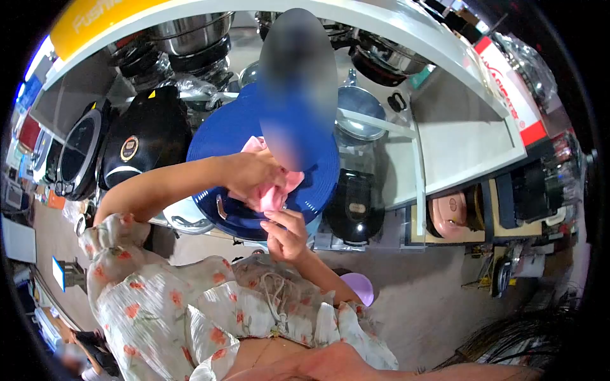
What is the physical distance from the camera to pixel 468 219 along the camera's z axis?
0.827 meters

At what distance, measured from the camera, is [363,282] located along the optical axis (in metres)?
1.256

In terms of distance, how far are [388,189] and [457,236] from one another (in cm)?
55.0

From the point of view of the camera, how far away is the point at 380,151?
1.004 m

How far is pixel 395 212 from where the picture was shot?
99.6 cm

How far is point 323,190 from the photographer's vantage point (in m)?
0.405

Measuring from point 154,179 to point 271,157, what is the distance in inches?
7.73

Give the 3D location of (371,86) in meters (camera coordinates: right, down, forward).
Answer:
(0.391, -0.634, 0.922)

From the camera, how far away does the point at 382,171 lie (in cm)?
96.6

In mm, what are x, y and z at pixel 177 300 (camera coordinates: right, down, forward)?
(-133, 108, 157)

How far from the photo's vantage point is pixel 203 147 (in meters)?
0.381

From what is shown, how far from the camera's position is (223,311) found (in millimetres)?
166

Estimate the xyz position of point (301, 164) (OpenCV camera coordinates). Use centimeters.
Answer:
(-0.1, -7.1, 39.7)

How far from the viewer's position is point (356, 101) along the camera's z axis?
916 millimetres
